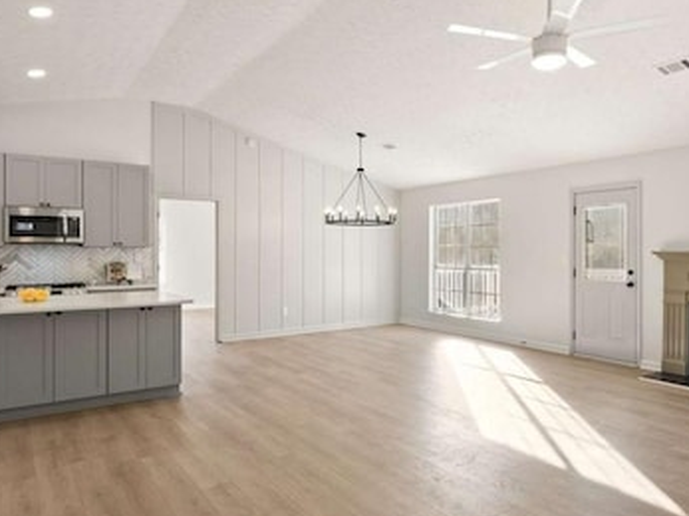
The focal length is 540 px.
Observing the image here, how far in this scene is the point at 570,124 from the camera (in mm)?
5474

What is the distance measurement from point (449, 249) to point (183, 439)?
19.6 feet

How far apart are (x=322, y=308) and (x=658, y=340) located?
5.08 metres

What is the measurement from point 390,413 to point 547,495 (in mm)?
1687

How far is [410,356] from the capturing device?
6.72 metres

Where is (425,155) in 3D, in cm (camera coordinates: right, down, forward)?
(118, -143, 751)

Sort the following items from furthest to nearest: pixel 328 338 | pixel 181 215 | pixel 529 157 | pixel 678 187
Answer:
pixel 181 215
pixel 328 338
pixel 529 157
pixel 678 187

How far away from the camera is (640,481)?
291cm

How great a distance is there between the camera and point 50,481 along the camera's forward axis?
323 centimetres

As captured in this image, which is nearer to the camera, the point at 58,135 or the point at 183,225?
the point at 58,135

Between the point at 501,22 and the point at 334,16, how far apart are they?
1336 millimetres

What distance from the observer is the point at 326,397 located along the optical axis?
4.86 metres

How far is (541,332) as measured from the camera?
714 centimetres

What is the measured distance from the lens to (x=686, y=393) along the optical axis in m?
4.69

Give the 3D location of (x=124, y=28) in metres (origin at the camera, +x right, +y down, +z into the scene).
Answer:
(-1.70, -1.80, 4.49)

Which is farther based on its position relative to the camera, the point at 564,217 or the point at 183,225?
the point at 183,225

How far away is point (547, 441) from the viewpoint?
3613 millimetres

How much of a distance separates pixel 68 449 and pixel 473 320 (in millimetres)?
5962

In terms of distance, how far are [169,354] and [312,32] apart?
3085mm

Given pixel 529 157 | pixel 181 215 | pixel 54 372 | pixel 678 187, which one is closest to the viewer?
pixel 54 372

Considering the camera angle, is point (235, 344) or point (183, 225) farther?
point (183, 225)

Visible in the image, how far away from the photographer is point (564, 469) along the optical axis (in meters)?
3.12

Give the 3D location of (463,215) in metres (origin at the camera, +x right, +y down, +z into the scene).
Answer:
(1.97, -0.69, 8.62)
